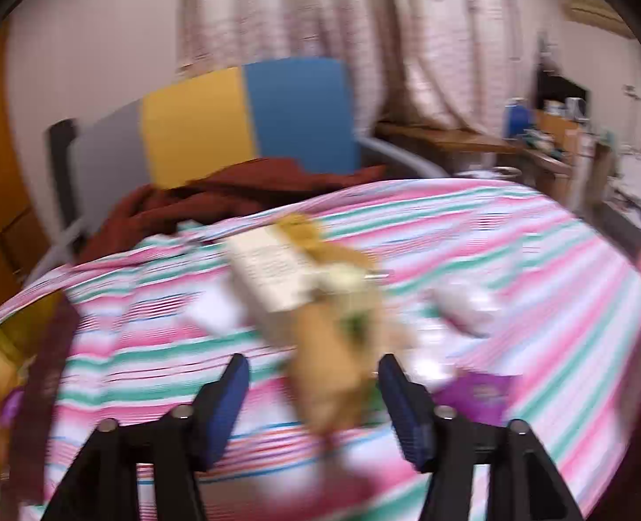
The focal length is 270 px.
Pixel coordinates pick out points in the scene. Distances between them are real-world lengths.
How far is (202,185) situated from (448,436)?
1.933ft

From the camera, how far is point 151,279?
0.31 m

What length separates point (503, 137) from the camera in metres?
1.25

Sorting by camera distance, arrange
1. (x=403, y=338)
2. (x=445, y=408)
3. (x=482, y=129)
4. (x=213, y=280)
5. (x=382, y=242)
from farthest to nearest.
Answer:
(x=482, y=129)
(x=382, y=242)
(x=213, y=280)
(x=403, y=338)
(x=445, y=408)

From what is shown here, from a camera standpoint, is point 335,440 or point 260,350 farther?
point 260,350

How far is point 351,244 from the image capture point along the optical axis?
1.130 feet

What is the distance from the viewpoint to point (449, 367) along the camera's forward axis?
0.537 feet

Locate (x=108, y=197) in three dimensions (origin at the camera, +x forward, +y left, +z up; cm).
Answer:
(75.8, 78.0, 25.6)

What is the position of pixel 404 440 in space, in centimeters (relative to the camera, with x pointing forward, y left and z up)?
(7.1, -2.8, -5.8)

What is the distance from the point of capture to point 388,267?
30.0 cm

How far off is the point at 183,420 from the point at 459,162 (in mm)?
1103

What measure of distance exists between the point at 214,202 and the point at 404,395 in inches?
20.57

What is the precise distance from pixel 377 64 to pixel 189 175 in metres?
0.88

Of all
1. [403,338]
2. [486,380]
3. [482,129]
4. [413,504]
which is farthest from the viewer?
[482,129]

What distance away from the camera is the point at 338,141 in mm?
919

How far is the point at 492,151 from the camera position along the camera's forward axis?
0.83 meters

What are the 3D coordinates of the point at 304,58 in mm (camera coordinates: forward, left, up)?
(803, 51, 758)

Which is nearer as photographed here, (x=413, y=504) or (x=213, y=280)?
(x=413, y=504)

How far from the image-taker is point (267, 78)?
784mm

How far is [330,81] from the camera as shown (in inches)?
33.02

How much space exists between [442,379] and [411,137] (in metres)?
0.97

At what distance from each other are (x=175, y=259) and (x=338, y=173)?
2.435 ft

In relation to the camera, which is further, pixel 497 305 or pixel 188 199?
pixel 188 199
